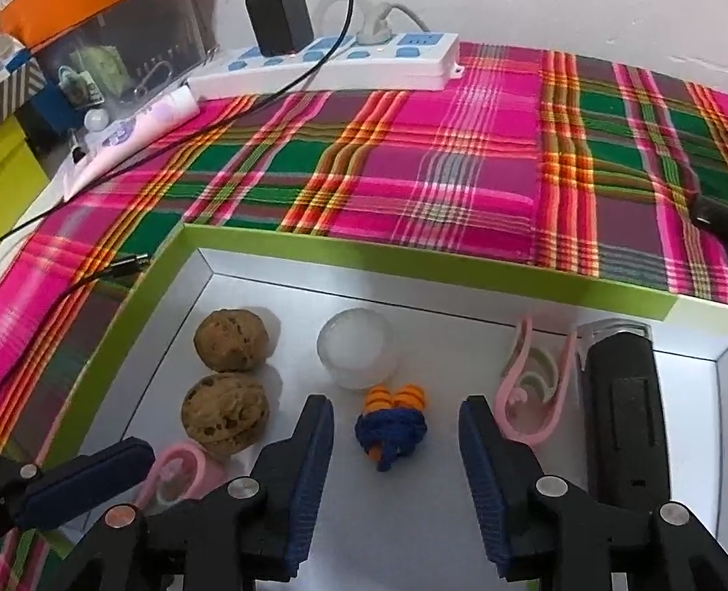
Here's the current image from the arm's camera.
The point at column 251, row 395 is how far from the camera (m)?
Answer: 0.138 m
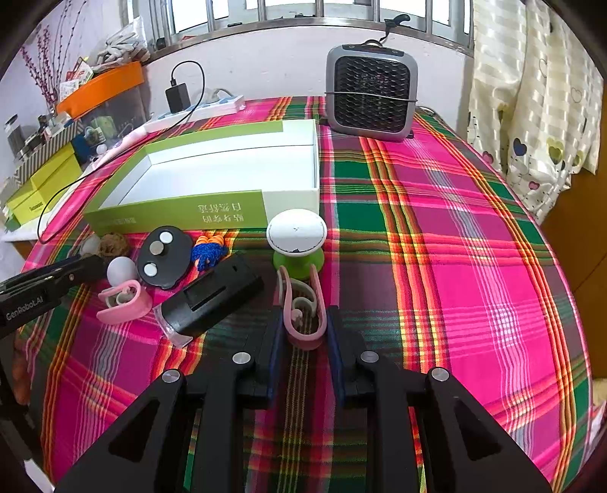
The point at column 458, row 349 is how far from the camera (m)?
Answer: 0.107 m
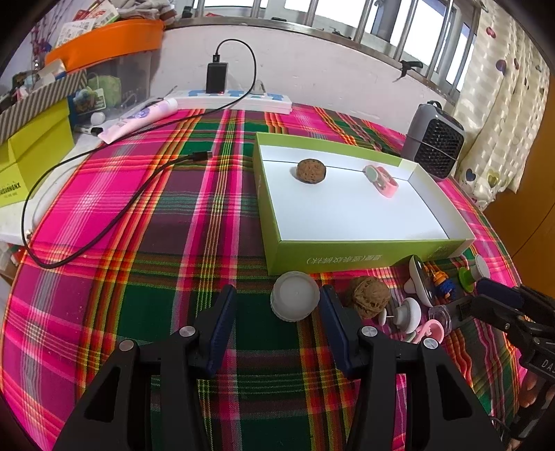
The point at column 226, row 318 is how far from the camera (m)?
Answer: 0.092 m
